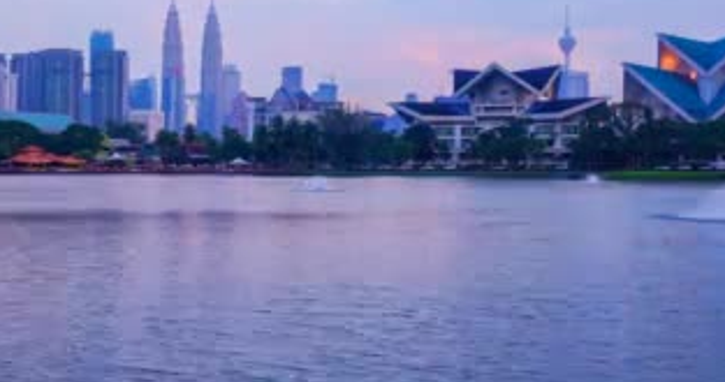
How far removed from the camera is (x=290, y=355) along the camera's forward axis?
12.8m

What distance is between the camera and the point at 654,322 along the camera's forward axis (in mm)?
15701

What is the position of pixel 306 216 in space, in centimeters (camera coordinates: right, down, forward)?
(-172, 79, 3951)

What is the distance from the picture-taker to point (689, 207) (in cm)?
4738

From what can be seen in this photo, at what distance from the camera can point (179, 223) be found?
115 feet

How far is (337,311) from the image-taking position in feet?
52.9

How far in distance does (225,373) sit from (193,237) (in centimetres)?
1780

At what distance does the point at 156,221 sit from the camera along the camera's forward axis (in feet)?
119

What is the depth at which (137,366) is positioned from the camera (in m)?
12.0

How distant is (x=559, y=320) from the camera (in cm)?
1563

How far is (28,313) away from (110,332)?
1.88 m

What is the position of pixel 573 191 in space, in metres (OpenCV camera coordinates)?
(11.06, -0.01, 68.90)

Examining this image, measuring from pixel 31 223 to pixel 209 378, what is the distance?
2378 centimetres

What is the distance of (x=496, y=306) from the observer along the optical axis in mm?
16828

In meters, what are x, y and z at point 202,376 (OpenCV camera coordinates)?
(-1.45, 1.68, 11.59)
